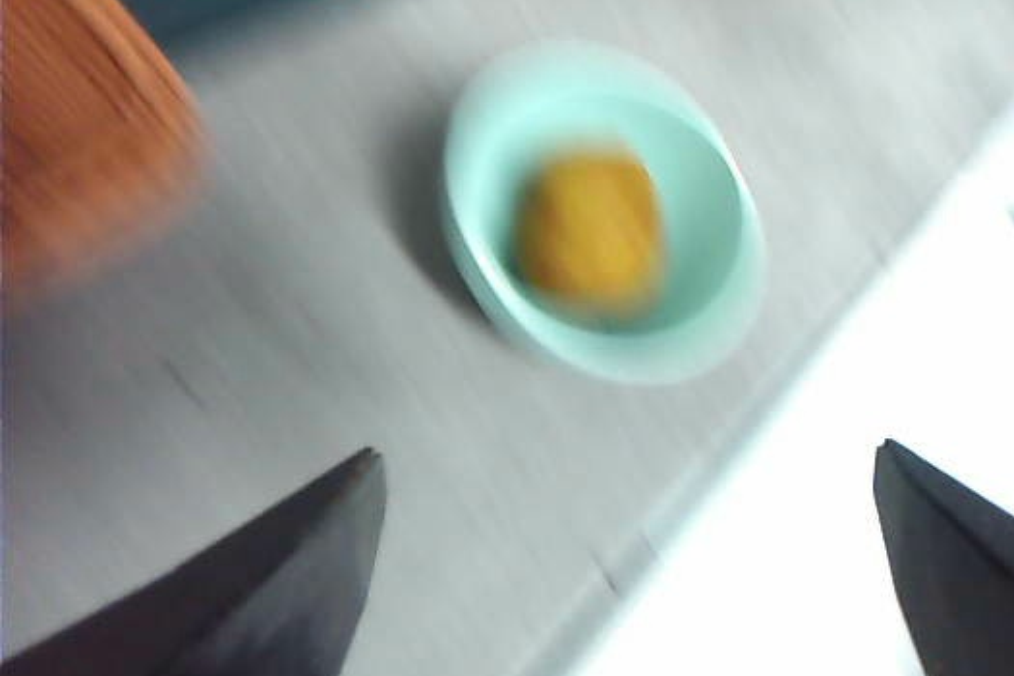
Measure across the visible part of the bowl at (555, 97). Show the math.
Real size ≈ 12.5 cm
Edge pixels: (443, 212), (756, 212)
Size in pixels = 756 - 443 = 313 px
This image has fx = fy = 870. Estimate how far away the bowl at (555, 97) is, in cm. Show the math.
Depth = focal length · real size / size in pixels = 870 · 12.5 / 313 = 34.7 cm
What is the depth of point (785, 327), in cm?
40.4
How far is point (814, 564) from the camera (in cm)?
36.7
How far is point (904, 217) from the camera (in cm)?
46.9
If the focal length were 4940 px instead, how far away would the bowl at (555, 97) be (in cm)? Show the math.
Depth = focal length · real size / size in pixels = 4940 · 12.5 / 313 = 197.3 cm
